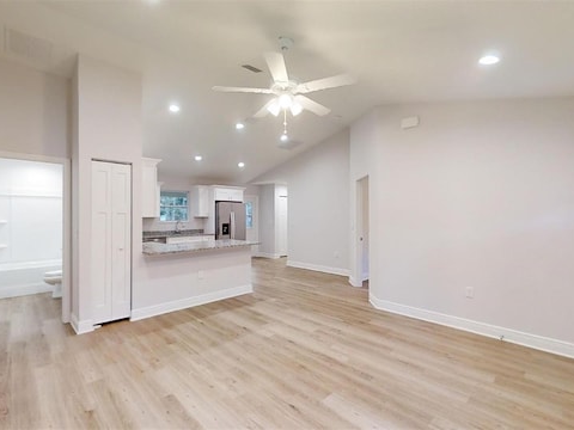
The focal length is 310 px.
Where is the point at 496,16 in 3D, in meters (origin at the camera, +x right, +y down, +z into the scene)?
(1.43, -1.36, 2.16)

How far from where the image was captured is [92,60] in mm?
3406

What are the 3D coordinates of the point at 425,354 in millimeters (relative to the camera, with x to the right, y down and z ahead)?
(1343, 1361, 3072)

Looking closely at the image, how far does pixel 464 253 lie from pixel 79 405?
13.2ft

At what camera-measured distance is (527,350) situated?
323 cm

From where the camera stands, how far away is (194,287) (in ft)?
14.5

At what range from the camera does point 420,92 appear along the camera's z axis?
12.1 ft

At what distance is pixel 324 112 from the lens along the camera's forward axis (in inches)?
128

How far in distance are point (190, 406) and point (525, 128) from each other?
4.12 m

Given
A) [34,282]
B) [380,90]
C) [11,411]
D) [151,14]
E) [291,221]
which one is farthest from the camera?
[291,221]

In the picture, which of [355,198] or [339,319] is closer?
[339,319]

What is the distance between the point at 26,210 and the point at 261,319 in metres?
4.92

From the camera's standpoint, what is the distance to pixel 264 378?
2.56m

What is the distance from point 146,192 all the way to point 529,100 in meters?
5.91

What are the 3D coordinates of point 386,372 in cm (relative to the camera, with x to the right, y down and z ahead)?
(86, 136, 270)

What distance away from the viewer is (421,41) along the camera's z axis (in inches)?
102

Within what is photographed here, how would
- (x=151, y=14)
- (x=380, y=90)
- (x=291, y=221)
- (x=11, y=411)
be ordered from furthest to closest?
(x=291, y=221) → (x=380, y=90) → (x=151, y=14) → (x=11, y=411)

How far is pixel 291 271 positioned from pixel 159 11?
5.70 meters

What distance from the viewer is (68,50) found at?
319 cm

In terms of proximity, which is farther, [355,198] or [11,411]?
[355,198]

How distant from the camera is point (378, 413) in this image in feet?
7.04

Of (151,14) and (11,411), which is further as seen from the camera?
(151,14)

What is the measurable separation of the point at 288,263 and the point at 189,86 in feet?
16.6
